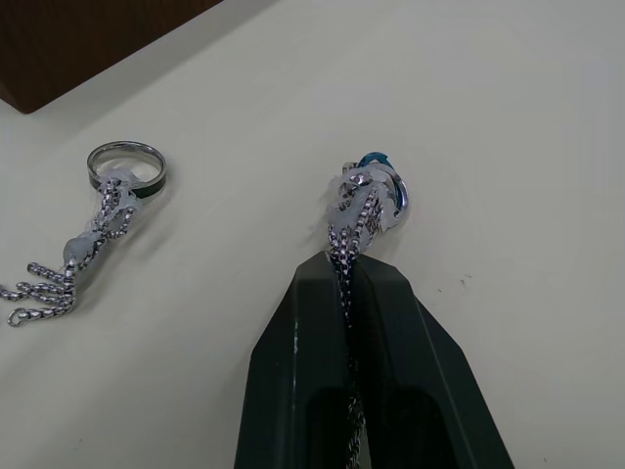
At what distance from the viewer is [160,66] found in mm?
157

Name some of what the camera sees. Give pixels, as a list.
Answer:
- silver chain (365, 201)

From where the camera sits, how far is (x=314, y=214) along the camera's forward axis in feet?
0.39

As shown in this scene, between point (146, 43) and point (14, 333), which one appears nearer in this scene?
point (14, 333)

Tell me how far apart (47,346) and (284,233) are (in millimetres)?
67

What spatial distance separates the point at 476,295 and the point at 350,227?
41mm

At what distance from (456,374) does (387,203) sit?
0.06 m

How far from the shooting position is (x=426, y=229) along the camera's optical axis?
0.12 meters

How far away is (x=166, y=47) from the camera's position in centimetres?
16.4

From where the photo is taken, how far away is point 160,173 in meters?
0.12

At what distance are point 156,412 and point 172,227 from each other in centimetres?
5.0

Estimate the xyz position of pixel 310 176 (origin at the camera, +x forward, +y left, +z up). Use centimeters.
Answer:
(12.8, 0.1, 1.9)

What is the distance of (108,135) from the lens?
0.14 m

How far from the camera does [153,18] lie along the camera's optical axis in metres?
0.15

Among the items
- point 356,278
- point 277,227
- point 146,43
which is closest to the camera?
point 356,278

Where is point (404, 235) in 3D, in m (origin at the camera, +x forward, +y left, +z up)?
(0.115, -0.028, 0.000)

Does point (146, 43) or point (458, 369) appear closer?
point (458, 369)

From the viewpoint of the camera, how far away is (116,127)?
137mm
